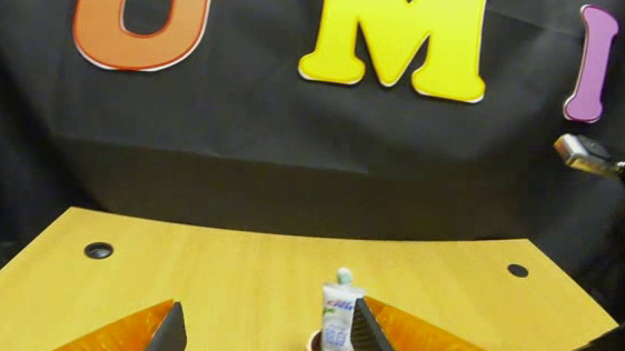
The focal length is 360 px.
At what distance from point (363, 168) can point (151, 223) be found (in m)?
0.427

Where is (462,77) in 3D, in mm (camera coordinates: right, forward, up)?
(280, 594, 202)

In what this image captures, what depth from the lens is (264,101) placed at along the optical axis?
0.603 meters

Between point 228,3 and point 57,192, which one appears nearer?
point 228,3

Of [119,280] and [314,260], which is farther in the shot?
[314,260]

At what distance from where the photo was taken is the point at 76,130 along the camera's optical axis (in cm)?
57.6

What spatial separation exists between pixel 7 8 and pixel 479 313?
3.618ft

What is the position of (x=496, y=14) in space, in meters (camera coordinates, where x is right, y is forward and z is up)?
(0.358, 0.546, 0.338)

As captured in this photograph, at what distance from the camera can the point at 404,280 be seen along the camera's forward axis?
588 mm

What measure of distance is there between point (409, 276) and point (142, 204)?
53.7 centimetres

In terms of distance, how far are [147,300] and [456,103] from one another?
64.2 cm

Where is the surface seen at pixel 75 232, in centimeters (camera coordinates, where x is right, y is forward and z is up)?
(-43.4, 54.4, -12.4)

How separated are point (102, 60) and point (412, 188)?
65.5 cm

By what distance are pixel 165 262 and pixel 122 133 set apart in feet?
0.929

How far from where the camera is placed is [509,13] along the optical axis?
0.548 m

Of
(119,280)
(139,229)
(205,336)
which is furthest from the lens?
(139,229)

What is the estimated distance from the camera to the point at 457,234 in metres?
0.744

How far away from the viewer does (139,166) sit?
619 mm

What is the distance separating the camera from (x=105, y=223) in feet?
1.974

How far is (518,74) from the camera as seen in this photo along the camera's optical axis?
596 millimetres

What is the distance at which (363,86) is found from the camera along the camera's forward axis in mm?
606

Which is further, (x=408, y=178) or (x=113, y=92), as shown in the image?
(x=408, y=178)

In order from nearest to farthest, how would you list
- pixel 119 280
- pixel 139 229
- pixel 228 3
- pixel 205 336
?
pixel 205 336, pixel 119 280, pixel 228 3, pixel 139 229
